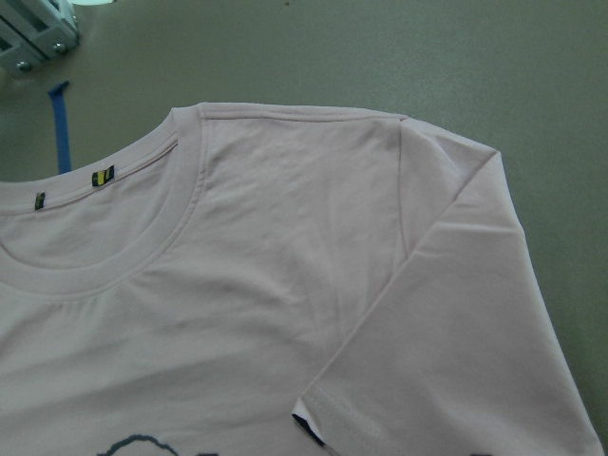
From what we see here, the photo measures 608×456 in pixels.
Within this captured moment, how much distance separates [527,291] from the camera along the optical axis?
20.5 centimetres

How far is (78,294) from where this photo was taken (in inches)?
10.66

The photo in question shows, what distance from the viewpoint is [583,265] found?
205 mm

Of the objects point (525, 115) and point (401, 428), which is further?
point (525, 115)

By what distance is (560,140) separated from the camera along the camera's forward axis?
22.8 cm

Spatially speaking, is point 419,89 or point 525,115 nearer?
point 525,115

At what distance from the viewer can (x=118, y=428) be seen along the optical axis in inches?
9.27

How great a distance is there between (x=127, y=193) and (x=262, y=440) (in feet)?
0.572

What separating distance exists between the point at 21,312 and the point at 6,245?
5.3cm

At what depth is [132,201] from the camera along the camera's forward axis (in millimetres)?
284

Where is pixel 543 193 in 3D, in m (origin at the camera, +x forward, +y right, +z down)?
(0.221, 0.120, -0.017)

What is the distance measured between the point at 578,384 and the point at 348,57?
0.218 metres

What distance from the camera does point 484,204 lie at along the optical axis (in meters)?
0.222

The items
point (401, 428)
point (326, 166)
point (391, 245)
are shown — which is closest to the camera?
point (401, 428)

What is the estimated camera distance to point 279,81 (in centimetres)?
28.7

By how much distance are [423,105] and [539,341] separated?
0.458ft

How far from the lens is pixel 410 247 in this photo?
0.744ft

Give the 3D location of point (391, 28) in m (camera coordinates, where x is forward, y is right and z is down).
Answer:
(0.279, 0.055, -0.126)

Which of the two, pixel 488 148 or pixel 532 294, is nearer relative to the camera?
pixel 532 294

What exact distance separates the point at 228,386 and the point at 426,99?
0.635ft

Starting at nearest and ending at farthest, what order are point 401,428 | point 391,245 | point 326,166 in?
point 401,428 < point 391,245 < point 326,166

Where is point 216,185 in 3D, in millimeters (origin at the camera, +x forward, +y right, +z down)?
(272, -55, -25)

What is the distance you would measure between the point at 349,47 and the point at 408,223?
127 millimetres
